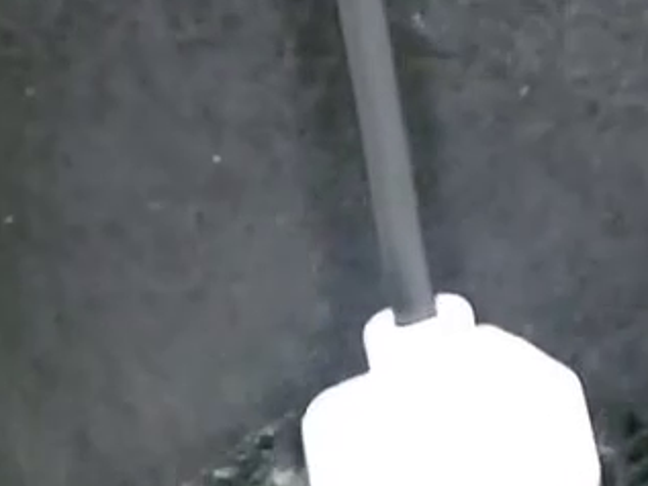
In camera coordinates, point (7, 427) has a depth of 12 centimetres.
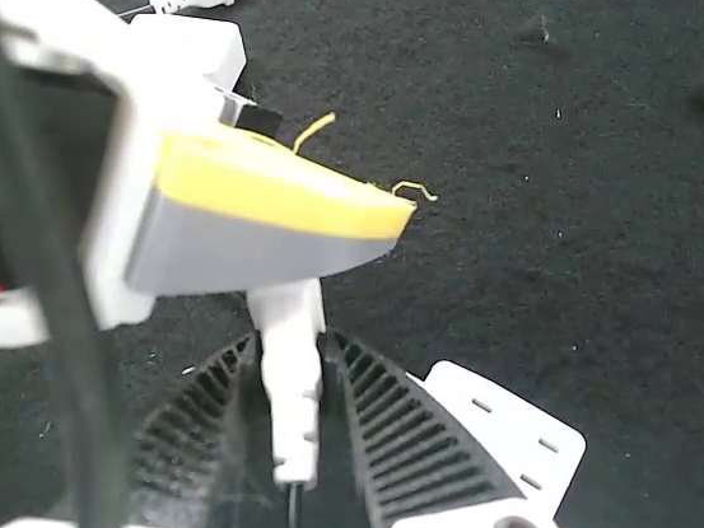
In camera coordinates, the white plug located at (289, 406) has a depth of 11 centimetres.
